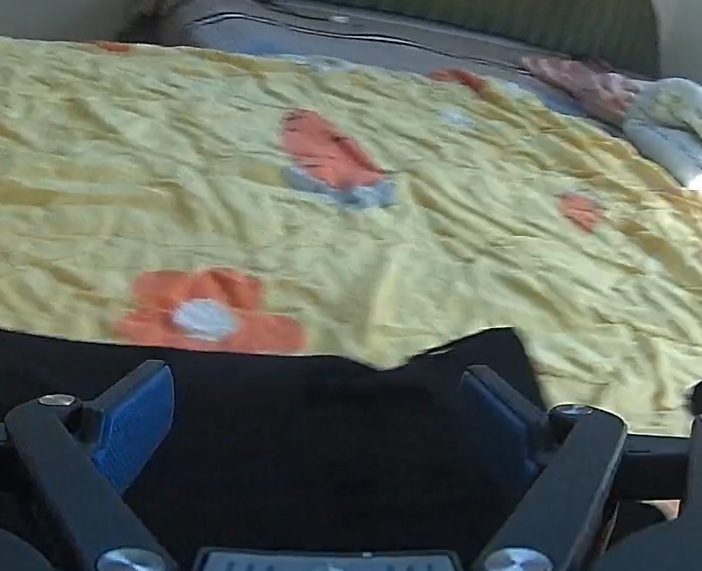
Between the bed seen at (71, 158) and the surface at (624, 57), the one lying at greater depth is the surface at (624, 57).
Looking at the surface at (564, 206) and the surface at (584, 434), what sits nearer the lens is the surface at (584, 434).
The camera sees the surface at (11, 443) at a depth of 85 mm.
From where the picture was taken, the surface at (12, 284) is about 318 mm away.
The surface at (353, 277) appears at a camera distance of 420 mm.
